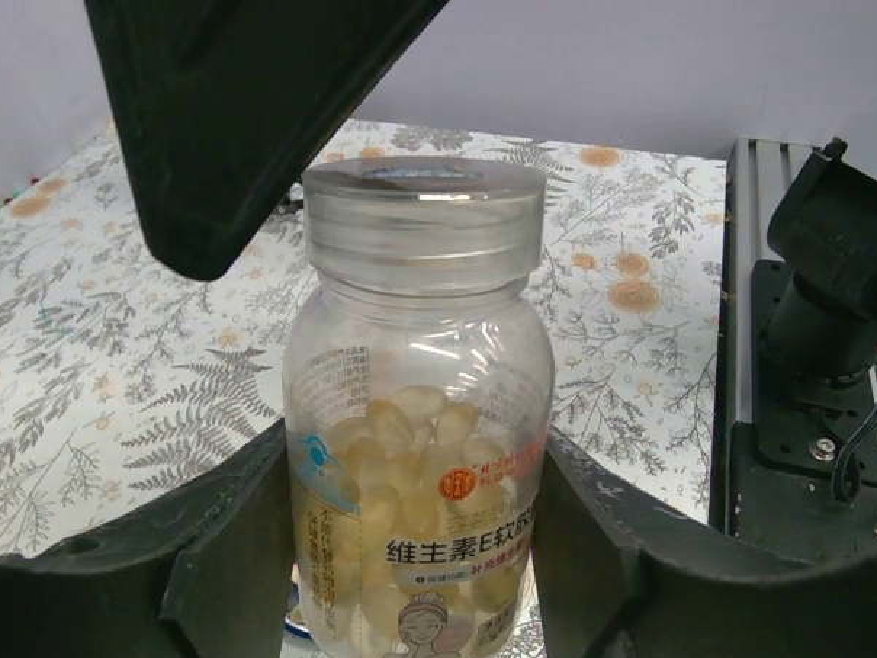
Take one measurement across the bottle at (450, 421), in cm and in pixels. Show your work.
Actual size ≈ 4.6 cm
Opposite edges: (286, 421), (548, 421)
Size in the image = 548 - 286 = 262 px
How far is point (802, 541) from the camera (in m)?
0.34
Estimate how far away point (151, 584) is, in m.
0.06
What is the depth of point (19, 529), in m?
0.38
